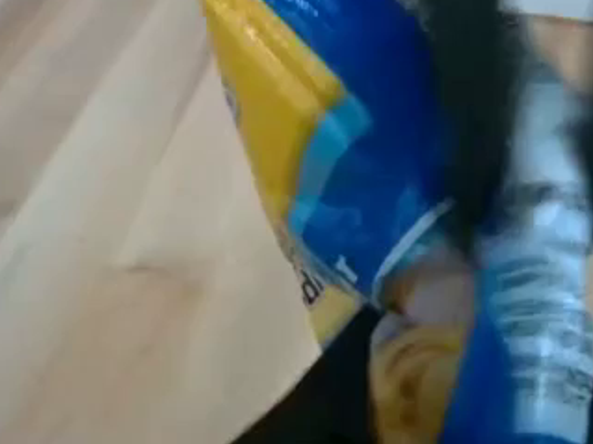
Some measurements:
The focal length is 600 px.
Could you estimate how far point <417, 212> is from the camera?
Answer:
82 millimetres.
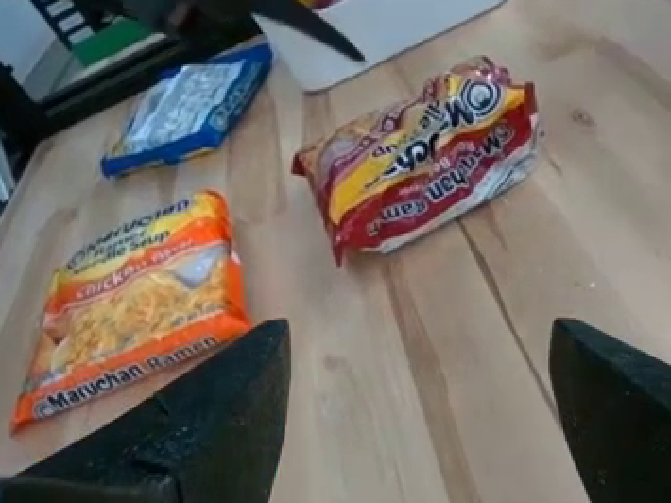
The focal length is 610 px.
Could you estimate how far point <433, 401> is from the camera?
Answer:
236 millimetres.
